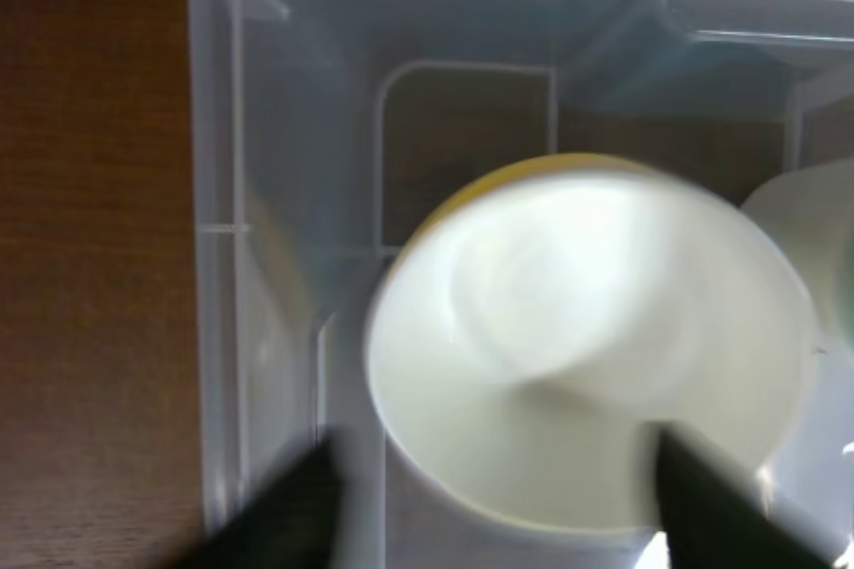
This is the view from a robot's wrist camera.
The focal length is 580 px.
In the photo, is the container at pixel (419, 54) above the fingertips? yes
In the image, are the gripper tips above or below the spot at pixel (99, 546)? above
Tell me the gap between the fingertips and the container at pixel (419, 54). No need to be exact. about 0.17 meters
